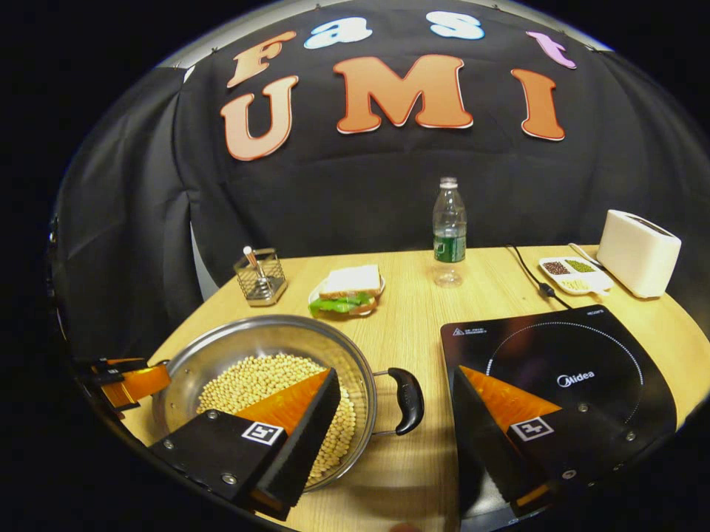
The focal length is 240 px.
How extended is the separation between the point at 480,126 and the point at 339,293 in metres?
0.580

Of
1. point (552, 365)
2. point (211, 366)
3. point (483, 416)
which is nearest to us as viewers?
point (483, 416)

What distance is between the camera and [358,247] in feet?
2.258

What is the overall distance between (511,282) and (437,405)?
1.088 feet

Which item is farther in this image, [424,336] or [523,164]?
[523,164]

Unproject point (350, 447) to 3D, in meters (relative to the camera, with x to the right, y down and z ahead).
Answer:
(-0.014, 0.184, 0.152)

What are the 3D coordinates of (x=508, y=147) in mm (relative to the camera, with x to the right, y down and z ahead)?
(389, -369, 452)

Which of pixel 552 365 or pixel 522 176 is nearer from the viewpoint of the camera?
pixel 552 365

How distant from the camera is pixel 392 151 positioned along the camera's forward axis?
53.7cm

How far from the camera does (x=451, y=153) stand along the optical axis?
19.83 inches

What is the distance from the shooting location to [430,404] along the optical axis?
21.3cm

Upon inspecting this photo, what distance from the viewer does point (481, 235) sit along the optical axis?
1.923 ft

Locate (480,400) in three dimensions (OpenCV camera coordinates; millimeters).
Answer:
(60, 78, 88)

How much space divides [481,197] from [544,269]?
27.5 cm

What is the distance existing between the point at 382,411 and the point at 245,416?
19.3 centimetres

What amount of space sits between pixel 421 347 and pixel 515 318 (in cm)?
13.9

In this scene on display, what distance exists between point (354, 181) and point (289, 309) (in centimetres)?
40.2

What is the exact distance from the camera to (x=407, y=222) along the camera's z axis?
620mm

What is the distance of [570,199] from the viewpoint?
455 mm

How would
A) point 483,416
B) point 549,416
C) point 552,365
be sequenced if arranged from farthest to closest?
point 552,365, point 483,416, point 549,416

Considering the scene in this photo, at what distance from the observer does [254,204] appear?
68.0 cm

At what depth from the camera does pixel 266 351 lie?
29.4 cm

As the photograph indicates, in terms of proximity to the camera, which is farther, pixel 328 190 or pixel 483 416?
pixel 328 190
